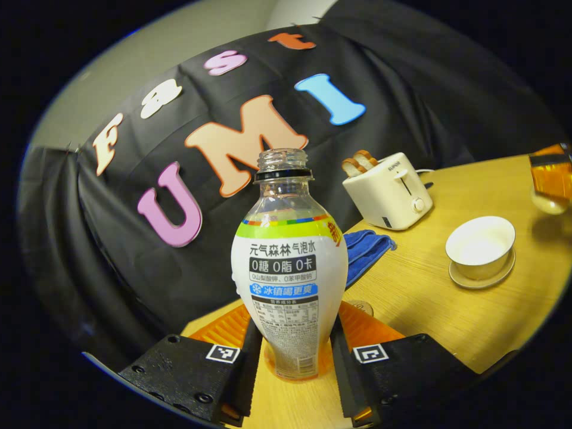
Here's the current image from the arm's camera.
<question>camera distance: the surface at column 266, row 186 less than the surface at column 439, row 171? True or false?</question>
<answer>true</answer>
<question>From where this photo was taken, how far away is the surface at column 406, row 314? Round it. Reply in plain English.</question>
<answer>The surface at column 406, row 314 sits 16 cm from the camera.</answer>
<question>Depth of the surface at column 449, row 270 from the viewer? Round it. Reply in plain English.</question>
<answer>The surface at column 449, row 270 sits 15 cm from the camera.</answer>
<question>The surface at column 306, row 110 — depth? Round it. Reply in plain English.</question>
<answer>Along the camera's viewing axis, the surface at column 306, row 110 is 60 cm out.</answer>
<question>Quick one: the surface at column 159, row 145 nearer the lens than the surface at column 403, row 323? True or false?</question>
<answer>false</answer>
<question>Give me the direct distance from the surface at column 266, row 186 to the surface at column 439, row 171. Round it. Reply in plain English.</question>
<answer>A straight line from the surface at column 266, row 186 to the surface at column 439, row 171 would be 76 cm long.</answer>
